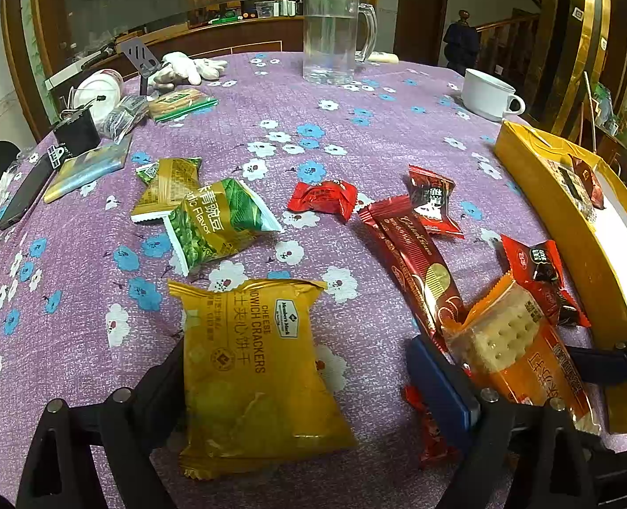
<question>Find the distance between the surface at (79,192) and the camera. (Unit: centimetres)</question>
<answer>18.9 centimetres</answer>
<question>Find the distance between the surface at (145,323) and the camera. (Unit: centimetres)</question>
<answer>10.7 centimetres</answer>
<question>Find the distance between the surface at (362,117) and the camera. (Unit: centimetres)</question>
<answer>26.7 centimetres</answer>
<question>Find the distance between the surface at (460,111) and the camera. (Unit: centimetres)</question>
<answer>31.8 centimetres</answer>
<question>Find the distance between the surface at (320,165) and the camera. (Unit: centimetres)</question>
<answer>19.7 centimetres</answer>
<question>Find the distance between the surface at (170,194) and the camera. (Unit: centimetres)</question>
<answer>15.4 centimetres</answer>
